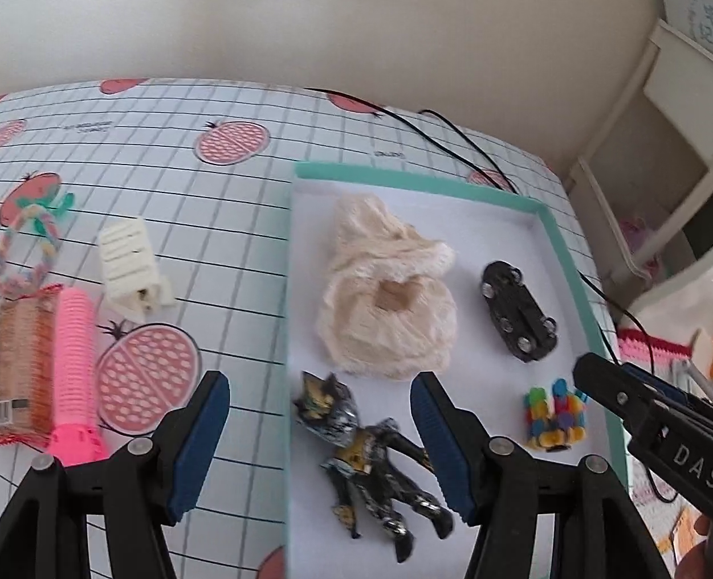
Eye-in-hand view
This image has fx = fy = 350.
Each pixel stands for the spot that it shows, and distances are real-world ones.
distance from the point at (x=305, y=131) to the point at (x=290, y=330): 20.6 centimeters
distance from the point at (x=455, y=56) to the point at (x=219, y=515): 50.7 centimeters
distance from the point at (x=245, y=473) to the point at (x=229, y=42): 47.0 centimeters
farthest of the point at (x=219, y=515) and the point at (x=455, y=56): the point at (x=455, y=56)
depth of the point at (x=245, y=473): 15.6 centimeters
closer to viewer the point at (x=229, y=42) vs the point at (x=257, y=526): the point at (x=257, y=526)
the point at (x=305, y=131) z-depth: 30.7 centimeters
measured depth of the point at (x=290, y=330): 19.9 centimeters
